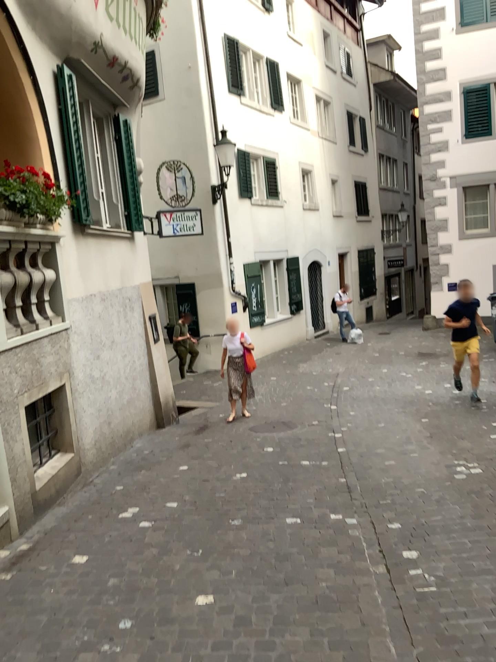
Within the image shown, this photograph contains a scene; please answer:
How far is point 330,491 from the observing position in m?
4.76

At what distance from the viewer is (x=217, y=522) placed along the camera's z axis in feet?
13.8

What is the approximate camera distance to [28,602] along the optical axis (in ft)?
10.2

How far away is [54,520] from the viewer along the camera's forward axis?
437 cm

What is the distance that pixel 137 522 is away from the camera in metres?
4.25

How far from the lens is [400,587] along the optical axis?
308 cm

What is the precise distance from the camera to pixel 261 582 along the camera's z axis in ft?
10.6

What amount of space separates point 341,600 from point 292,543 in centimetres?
80

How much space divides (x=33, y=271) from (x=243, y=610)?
3.20 meters

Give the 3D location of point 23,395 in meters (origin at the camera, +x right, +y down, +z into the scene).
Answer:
(-1.81, 0.53, 4.43)

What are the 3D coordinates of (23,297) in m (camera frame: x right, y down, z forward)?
(-1.87, -0.26, 4.59)

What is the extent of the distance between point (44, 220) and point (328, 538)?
11.1 feet

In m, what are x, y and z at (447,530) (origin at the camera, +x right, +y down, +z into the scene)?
(1.35, 1.37, 3.78)

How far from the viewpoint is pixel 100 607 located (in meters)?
3.01

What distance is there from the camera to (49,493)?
4836mm
